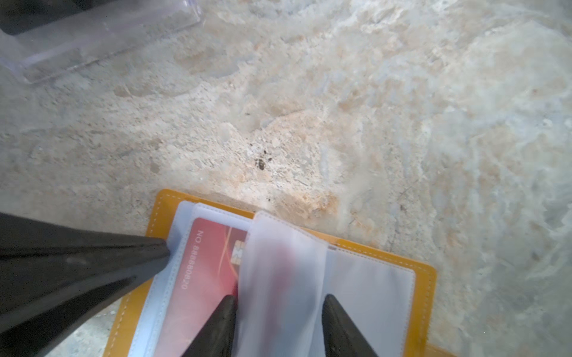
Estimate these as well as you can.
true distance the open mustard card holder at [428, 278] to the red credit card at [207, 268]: 12.7 centimeters
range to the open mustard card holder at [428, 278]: 11.8 centimeters
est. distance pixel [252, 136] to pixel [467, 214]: 14.0 centimeters
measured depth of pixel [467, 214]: 12.5 centimeters
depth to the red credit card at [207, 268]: 10.5 centimeters
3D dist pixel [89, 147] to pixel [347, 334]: 15.2 centimeters
